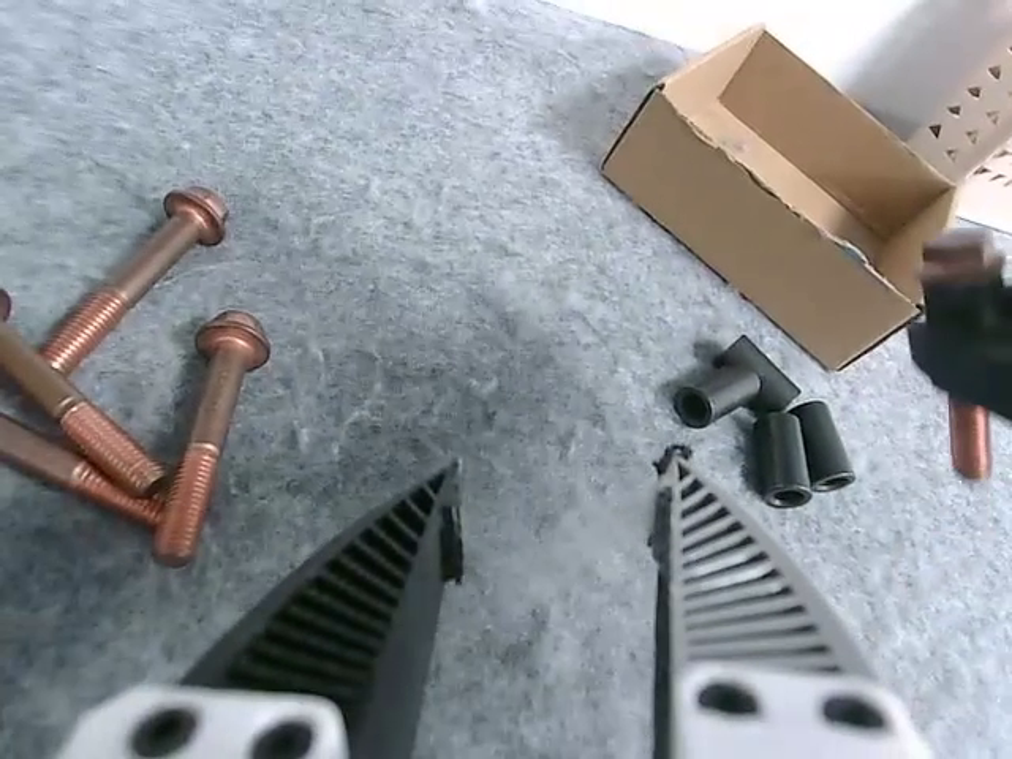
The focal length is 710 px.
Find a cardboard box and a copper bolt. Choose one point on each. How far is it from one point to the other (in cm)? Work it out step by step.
Cardboard box: pixel (819, 241), depth ≈ 30.3 cm
Copper bolt: pixel (198, 214), depth ≈ 22.3 cm
Gap in the image plane ≈ 22.8 cm
Depth gap = 30.3 - 22.3 = 8.0 cm
Total distance = √(gap in the image plane² + depth gap²) = √(22.8² + 8.0²) = 24.2 cm
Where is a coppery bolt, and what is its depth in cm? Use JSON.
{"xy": [33, 454], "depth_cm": 17.1}
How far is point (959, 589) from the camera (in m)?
0.293
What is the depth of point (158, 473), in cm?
17.4
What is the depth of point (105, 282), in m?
0.204
